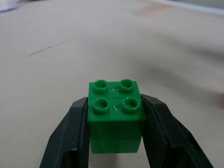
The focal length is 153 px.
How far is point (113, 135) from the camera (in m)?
0.09
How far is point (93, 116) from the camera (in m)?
0.08
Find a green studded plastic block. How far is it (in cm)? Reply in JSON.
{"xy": [115, 115], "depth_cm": 7.9}
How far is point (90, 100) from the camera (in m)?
0.09
